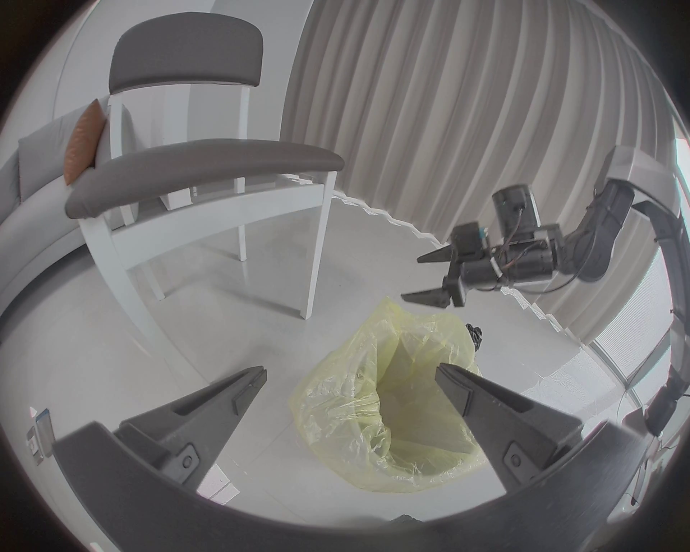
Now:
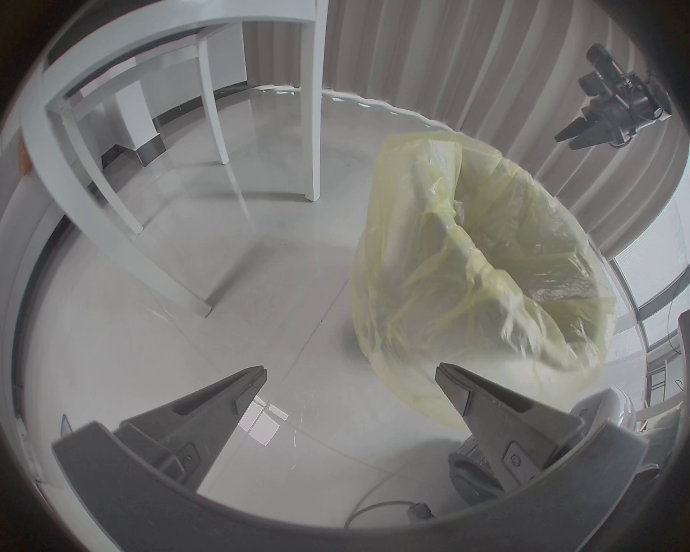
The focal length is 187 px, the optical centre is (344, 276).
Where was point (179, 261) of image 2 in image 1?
[192, 342]
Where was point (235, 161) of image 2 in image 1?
[251, 260]
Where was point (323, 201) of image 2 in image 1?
[312, 320]
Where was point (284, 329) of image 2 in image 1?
[265, 420]
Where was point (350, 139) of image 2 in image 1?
[348, 255]
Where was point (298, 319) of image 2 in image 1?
[277, 414]
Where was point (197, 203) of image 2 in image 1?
[214, 293]
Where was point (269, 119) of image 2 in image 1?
[286, 219]
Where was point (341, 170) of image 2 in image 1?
[334, 289]
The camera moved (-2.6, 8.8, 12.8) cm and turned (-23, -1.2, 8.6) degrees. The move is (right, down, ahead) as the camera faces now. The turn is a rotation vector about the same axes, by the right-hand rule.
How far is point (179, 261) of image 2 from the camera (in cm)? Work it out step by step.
In image 1: (192, 342)
Lens distortion: too large to triangulate
Depth ≈ 28.9 cm
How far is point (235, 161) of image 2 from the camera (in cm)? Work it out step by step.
In image 1: (251, 260)
Lens distortion: too large to triangulate
Depth ≈ 44.5 cm
